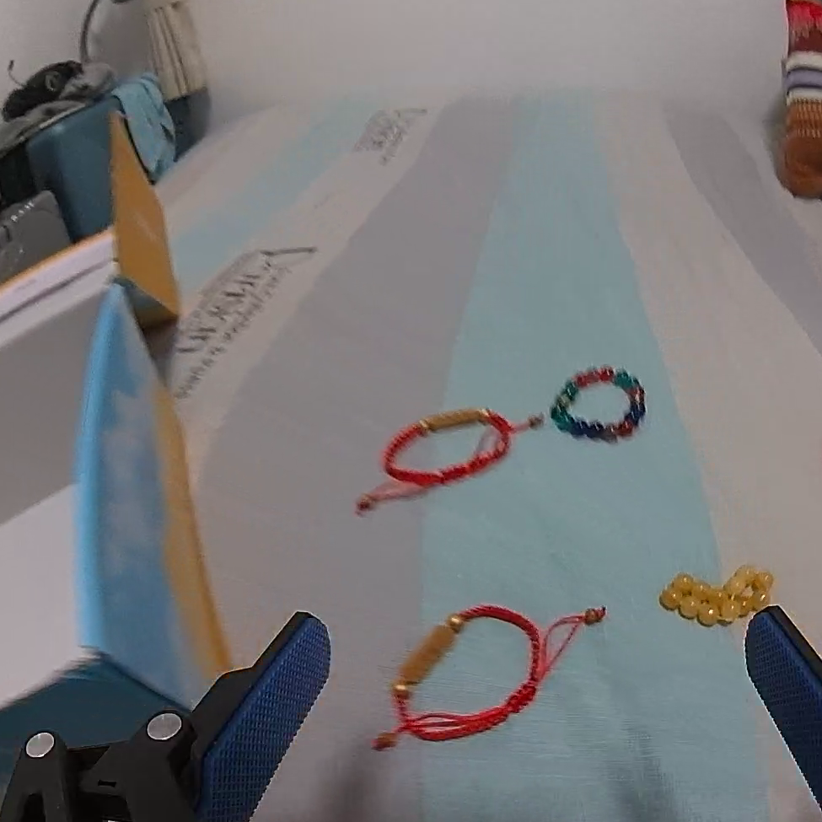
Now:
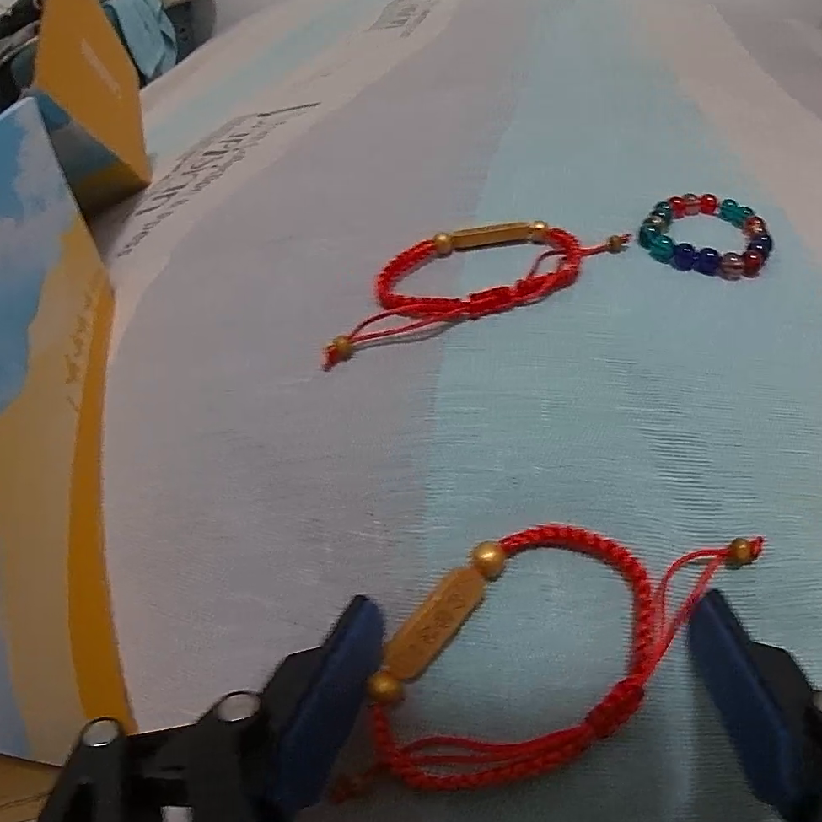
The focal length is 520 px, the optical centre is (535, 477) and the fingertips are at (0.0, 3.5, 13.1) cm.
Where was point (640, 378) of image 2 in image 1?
[541, 520]
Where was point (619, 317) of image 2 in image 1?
[533, 477]
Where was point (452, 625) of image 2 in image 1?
[437, 655]
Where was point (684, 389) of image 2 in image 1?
[568, 525]
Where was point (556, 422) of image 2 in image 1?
[491, 549]
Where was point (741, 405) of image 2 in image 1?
[603, 533]
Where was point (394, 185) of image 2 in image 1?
[386, 363]
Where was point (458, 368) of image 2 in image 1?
[436, 516]
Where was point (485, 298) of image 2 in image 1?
[450, 472]
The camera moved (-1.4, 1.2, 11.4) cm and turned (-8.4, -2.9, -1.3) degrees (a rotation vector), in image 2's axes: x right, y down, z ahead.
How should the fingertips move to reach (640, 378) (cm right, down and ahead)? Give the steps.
Same point in image 1: (541, 520)
Lens distortion: small
Without the rotation = (541, 520) rotated by (8.4, 2.9, 1.3) degrees = (567, 444)
Parallax in x = 567 - 640 = -73 px
Pixels from centre = 567 - 535 = 32 px
Depth = (focal length * move right - pixels from centre * move ahead) / parallax = (520 * (-1.4) - 32 * 11.4) / (-73) = (-728 - 364.8) / (-73) = -1092.8 / (-73) = 15.0 cm
Right of the camera = (x - centre x) * depth / focal length = (640 - 535) * 15.0 / 520 = 3.0 cm
Down from the camera = (y - centre y) * depth / focal length = (378 - 477) * 15.0 / 520 = -2.9 cm
From the fingertips = (right, down, depth) - fingertips = (3.0, -2.9, 15.0) - (0.0, 3.5, 13.1) = (3.0, -6.4, 1.9) cm
Would the fingertips close on that exact spot? no
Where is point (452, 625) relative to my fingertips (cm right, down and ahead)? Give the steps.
Same point in image 1: (437, 655)
Lens distortion: too large to triangulate
Estimated depth ~ 10.7 cm
Right of the camera ~ -1.8 cm
Down from the camera ~ 3.2 cm
From the fingertips = (right, down, depth) - fingertips = (-1.8, 3.2, 10.7) - (0.0, 3.5, 13.1) = (-1.8, -0.3, -2.4) cm
Would the fingertips close on that exact spot? yes
